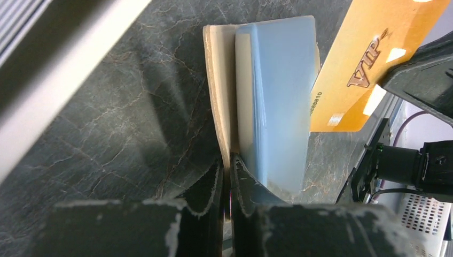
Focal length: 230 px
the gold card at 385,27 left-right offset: Right 79mm.
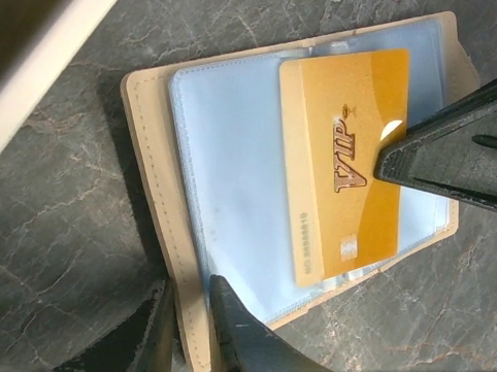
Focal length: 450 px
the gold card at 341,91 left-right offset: Right 56mm.
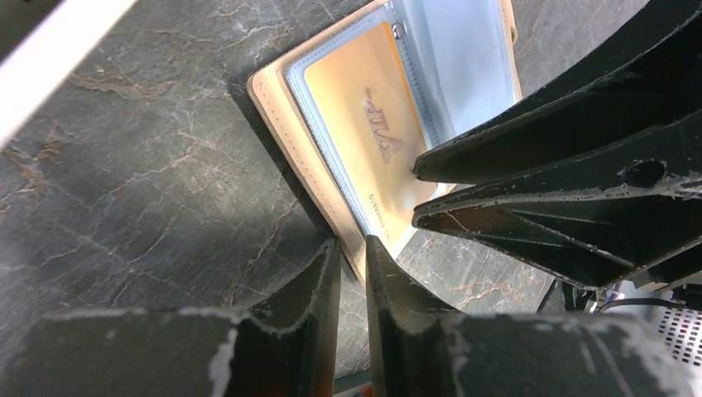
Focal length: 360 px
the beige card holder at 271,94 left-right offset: Left 25mm.
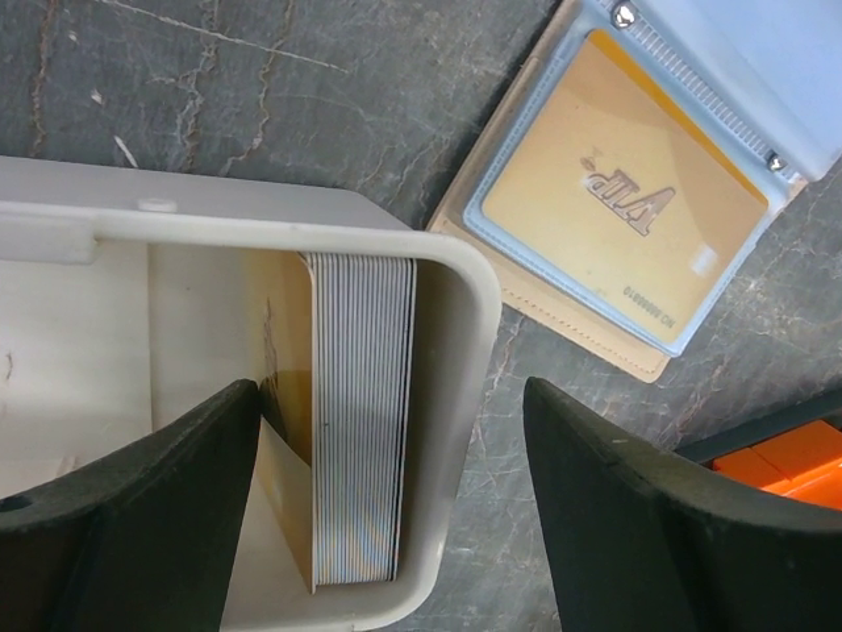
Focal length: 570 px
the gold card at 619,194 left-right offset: Right 64mm.
